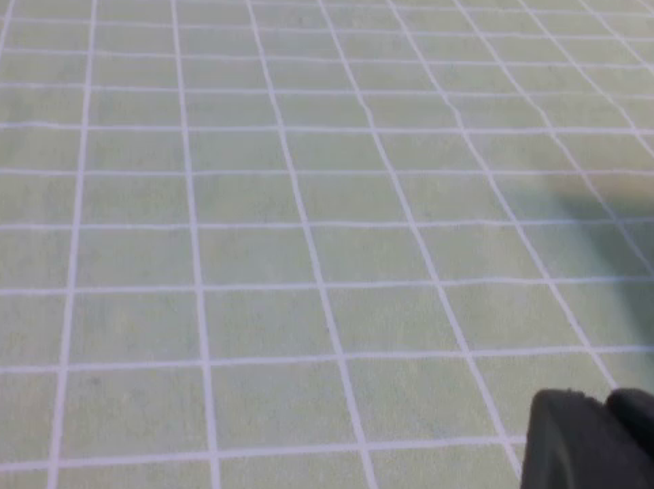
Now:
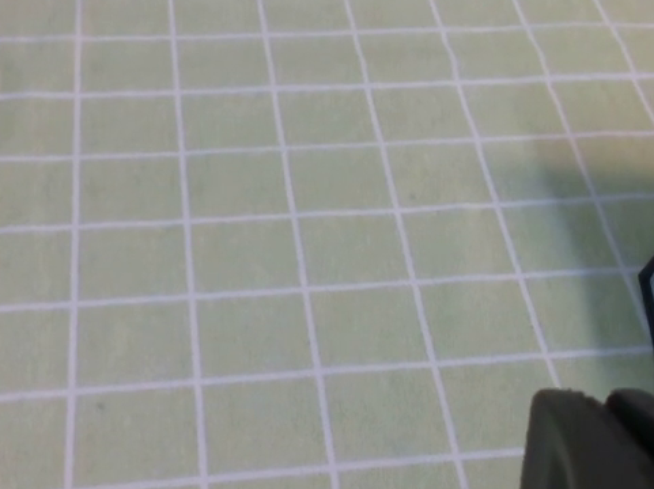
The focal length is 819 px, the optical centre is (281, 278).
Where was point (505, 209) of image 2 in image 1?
[524, 226]
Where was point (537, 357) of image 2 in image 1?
[580, 351]
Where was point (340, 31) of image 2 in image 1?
[344, 91]
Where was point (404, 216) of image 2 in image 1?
[421, 229]
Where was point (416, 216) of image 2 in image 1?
[433, 229]
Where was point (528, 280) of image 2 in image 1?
[558, 284]
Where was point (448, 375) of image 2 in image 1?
[484, 364]
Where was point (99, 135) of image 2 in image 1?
[106, 157]
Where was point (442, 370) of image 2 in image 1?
[477, 359]
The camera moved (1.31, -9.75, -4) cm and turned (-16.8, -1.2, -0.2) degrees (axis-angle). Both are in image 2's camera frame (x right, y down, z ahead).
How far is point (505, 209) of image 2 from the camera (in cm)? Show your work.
In image 1: (524, 226)
Lens distortion: small
Corrected for the turn = (524, 226) rotated by (16.8, 1.2, 0.2) degrees = (560, -27)
Shift in y = -27 - 209 = -236 px
Pixels from centre = -27 - 278 = -305 px
Depth = (focal length * move down - pixels from centre * move ahead) / shift = (819 * (-9.75) - (-305) * (-4)) / (-236) = (-7985.25 - 1220) / (-236) = -9205.25 / (-236) = 39.0 cm
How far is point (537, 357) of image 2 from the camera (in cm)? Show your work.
In image 1: (580, 351)
Lens distortion: small
Corrected for the turn = (580, 351) rotated by (16.8, 1.2, 0.2) degrees = (605, 109)
Shift in y = 109 - 357 = -248 px
Pixels from centre = 109 - 278 = -169 px
Depth = (focal length * move down - pixels from centre * move ahead) / shift = (819 * (-9.75) - (-169) * (-4)) / (-248) = (-7985.25 - 676) / (-248) = -8661.25 / (-248) = 34.9 cm
